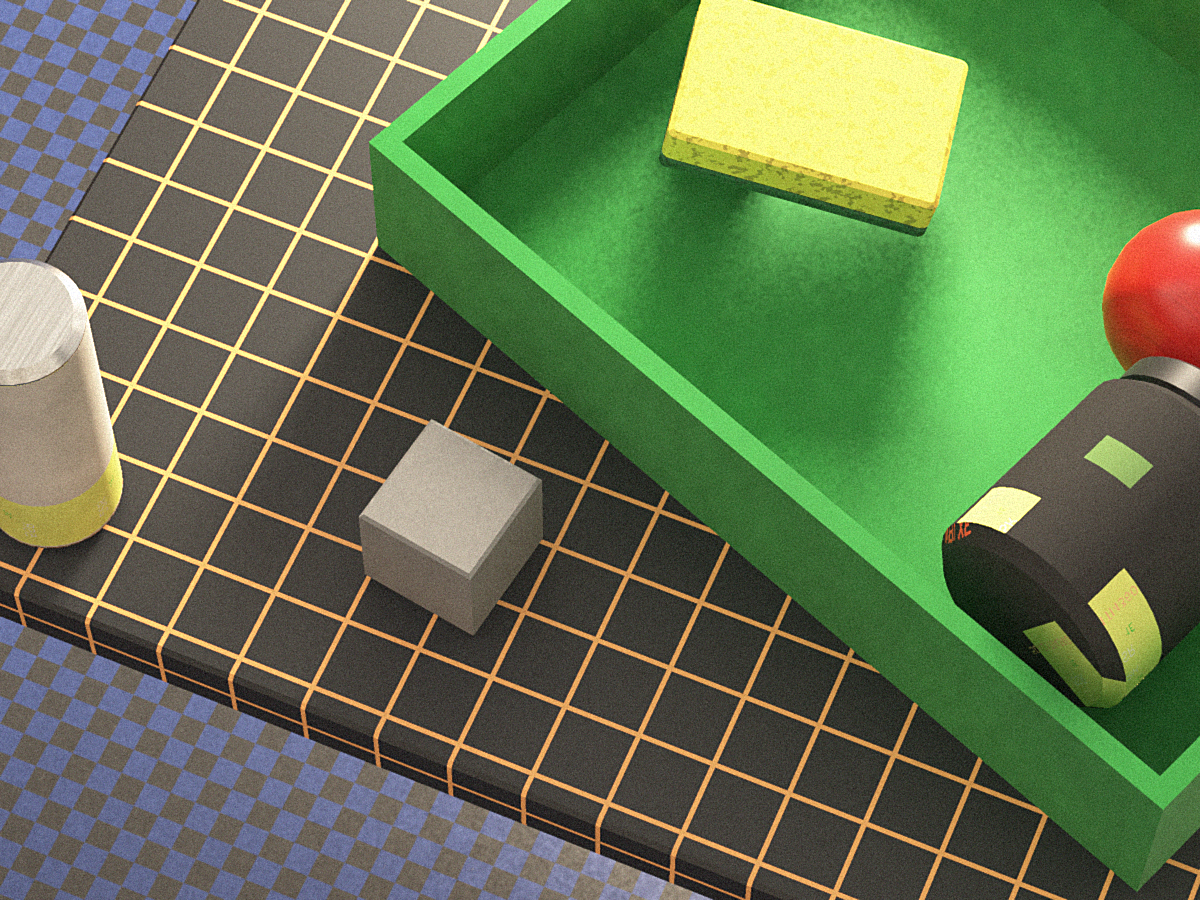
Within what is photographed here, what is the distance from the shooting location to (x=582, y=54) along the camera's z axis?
1.577 m

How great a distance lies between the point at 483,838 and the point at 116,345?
26.07 inches

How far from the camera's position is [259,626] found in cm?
148.7

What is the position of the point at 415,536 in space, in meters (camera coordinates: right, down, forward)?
(-0.068, 0.032, 1.450)

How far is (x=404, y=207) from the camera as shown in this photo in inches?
59.89

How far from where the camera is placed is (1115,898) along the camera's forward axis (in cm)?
143.4

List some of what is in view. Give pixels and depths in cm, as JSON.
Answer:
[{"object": "sponge", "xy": [814, 114], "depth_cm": 152.6}]

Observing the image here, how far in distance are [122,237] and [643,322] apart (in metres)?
0.213

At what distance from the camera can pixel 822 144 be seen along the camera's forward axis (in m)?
1.520

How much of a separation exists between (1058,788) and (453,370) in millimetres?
297

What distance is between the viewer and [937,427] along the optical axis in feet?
5.008

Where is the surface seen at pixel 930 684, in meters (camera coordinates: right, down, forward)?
(0.123, 0.087, 1.449)

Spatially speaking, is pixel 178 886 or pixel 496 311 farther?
pixel 178 886

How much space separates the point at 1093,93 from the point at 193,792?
0.776 metres

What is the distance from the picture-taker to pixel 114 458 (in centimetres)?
148.5

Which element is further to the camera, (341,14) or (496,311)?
(341,14)

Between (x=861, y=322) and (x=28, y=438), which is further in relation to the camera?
(x=861, y=322)

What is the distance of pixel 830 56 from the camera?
5.048 ft
